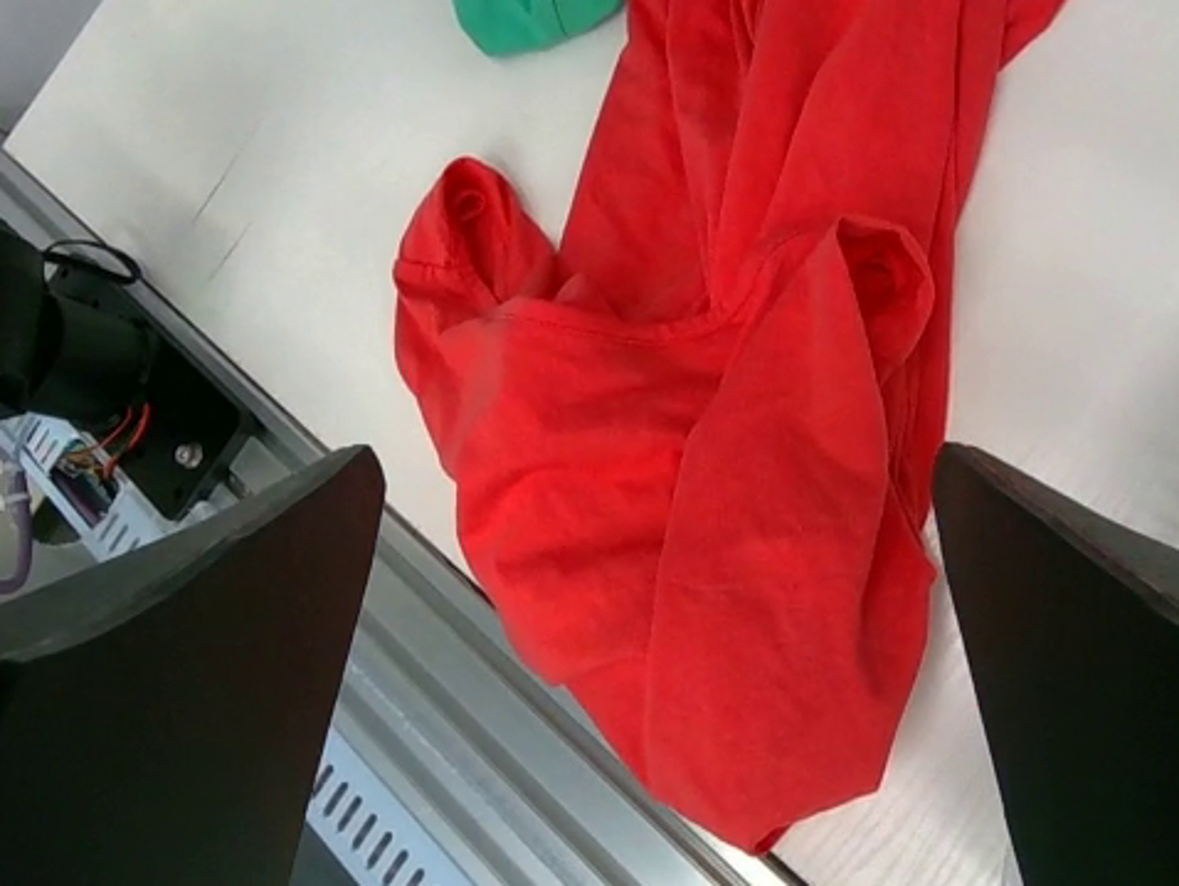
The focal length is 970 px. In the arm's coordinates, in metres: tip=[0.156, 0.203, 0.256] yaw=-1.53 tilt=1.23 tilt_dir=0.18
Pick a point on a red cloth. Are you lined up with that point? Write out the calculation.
Red cloth: pixel (684, 408)
Going straight down, the gripper lands at: (864, 584)
Offset right in the picture: about -0.067 m
Offset up in the picture: about 0.071 m
Picture right, in the arm's axes = (cos(yaw), sin(yaw)) = (cos(-1.53), sin(-1.53)) = (0.041, -0.999)
Picture up, in the arm's axes = (-sin(yaw), cos(yaw)) = (0.999, 0.041)
Move = offset right * picture right + offset up * picture up = -0.067 * (0.041, -0.999) + 0.071 * (0.999, 0.041) = (0.068, 0.070) m
Target = tip + move = (0.156, 0.203) + (0.068, 0.070) = (0.224, 0.273) m
Distance to move = sqrt(0.068^2 + 0.070^2) = 0.098 m
Lined up (within 0.02 m)? 0.098 >= 0.02, so no
